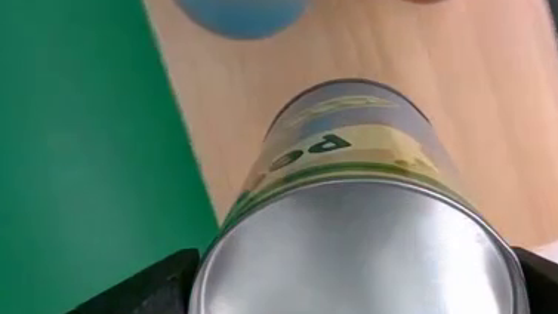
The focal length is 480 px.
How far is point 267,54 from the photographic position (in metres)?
0.230

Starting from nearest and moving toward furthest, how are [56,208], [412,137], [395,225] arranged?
1. [395,225]
2. [412,137]
3. [56,208]

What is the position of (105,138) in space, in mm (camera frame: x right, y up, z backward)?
(-119, 12, -348)

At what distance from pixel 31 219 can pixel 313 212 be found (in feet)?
0.997

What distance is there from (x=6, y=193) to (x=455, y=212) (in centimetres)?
32.9

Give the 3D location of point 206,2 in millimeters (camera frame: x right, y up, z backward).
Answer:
(-28, 60, -198)

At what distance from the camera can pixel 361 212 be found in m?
0.086

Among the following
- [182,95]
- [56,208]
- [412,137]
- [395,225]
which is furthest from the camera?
[56,208]

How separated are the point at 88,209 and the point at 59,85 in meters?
0.087

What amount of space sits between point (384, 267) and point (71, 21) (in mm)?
329

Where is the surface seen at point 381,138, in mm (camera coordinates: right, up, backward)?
(22, 4, -103)

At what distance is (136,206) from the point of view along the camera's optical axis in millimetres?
347

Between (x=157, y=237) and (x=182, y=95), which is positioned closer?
(x=182, y=95)

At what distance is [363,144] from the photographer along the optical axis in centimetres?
9.9

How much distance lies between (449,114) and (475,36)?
1.72 inches

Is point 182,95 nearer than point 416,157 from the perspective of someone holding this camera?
No

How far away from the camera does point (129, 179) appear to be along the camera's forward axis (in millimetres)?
348

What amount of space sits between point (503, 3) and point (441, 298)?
8.30 inches

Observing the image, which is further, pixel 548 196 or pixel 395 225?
pixel 548 196

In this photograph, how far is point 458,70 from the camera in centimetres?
24.2

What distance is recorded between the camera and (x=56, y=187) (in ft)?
1.115

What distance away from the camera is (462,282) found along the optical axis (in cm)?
8.7

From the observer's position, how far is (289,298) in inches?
3.62
